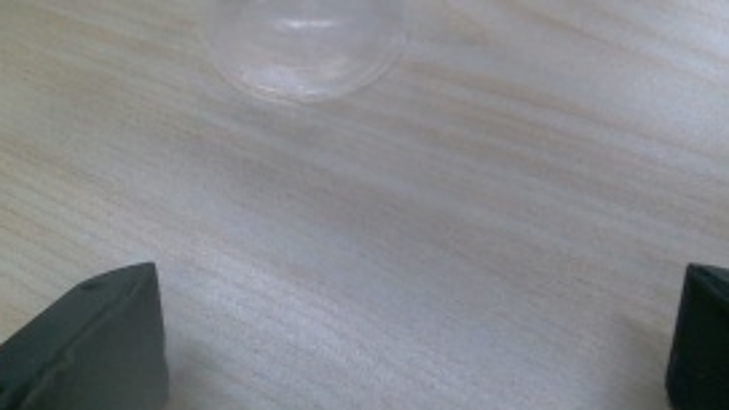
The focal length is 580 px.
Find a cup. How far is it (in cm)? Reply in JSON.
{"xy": [301, 22], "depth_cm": 14.7}
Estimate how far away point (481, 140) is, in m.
0.130
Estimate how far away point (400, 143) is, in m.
0.130
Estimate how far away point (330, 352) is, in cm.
10.7
